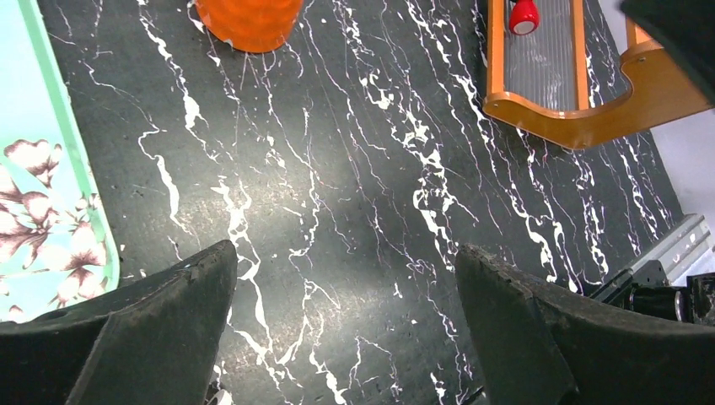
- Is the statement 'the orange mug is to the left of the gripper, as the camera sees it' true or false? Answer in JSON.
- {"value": "true"}
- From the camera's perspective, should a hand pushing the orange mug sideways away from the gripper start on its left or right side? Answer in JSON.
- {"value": "right"}
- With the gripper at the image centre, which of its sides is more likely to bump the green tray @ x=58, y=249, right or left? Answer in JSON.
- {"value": "left"}
